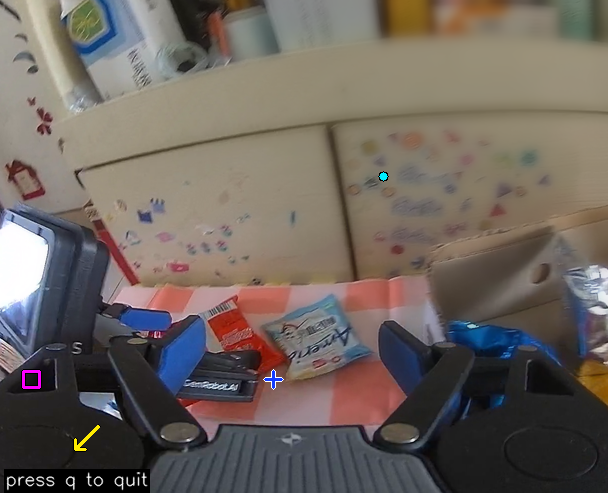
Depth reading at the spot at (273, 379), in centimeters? approximately 27.8 centimetres
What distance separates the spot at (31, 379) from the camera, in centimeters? approximately 6.6 centimetres
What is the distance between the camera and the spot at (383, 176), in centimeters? approximately 29.2 centimetres
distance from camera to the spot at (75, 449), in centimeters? approximately 4.6 centimetres
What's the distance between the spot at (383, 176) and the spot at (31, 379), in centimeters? approximately 27.3 centimetres
